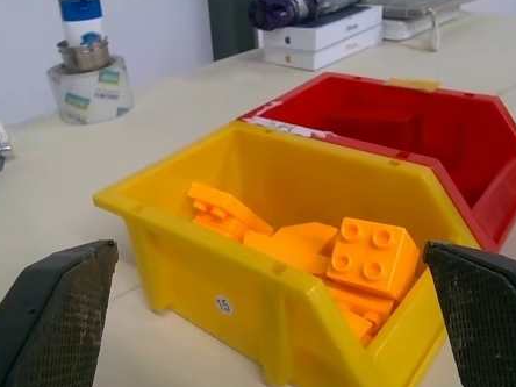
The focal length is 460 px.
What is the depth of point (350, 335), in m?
0.17
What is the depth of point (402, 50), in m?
0.69
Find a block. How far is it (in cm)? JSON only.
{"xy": [374, 259], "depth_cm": 21.1}
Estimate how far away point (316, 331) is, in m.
0.18
